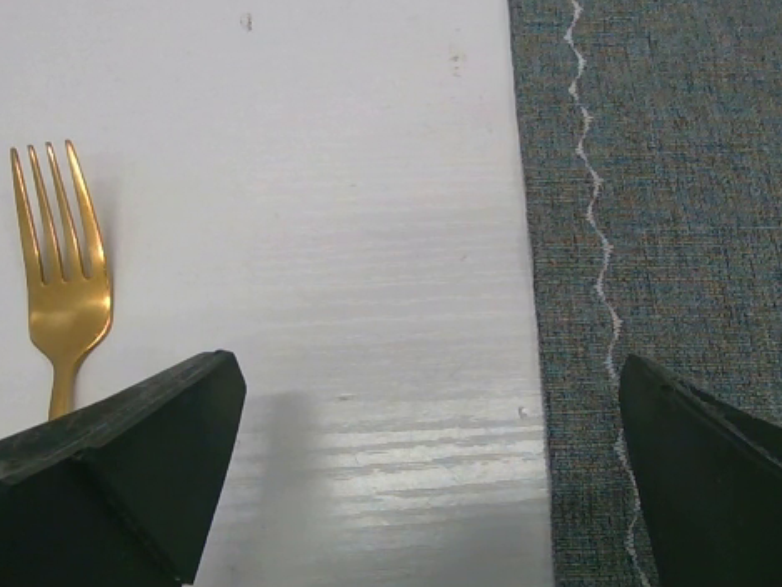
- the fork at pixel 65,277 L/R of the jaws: left
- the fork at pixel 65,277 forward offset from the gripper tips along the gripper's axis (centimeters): 4
